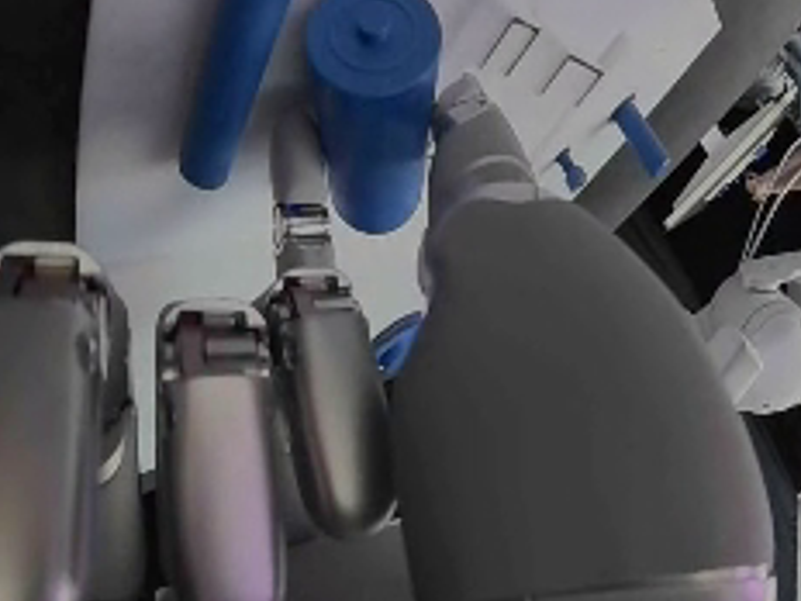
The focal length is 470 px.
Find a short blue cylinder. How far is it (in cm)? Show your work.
Position in the image: (371, 43)
Opposite edges: (315, 105), (429, 105)
Size in the image = 429 - 315 = 114 px
Physical size ≈ 2.8 cm
Distance = focal length * physical size / size in the image = 470 * 2.8 / 114 = 11.5 cm
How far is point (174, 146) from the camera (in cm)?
11.8
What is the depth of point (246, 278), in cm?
18.8
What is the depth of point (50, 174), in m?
0.104
